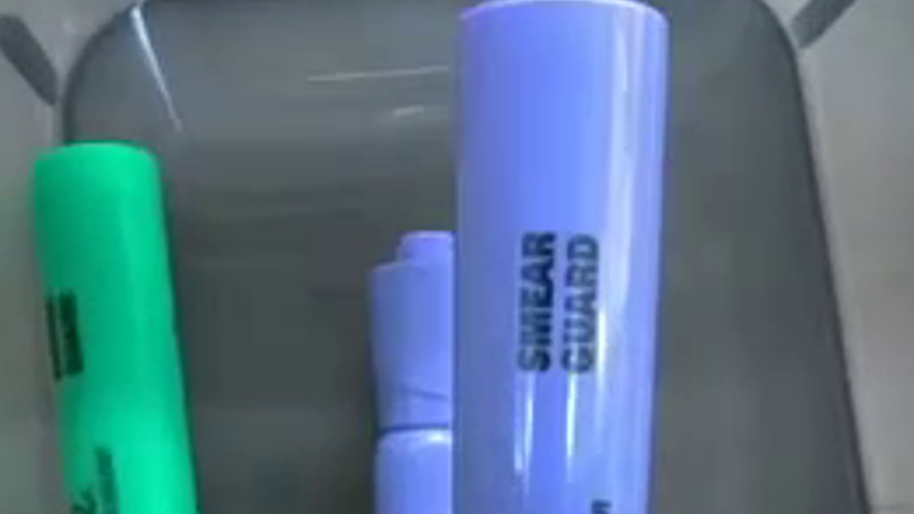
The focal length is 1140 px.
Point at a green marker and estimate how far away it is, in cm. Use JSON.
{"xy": [113, 449], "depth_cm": 15.5}
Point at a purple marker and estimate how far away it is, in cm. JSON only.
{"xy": [551, 309], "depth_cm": 8.9}
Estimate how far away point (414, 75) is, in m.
0.181
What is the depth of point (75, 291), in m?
0.158
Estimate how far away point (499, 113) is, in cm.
9.1
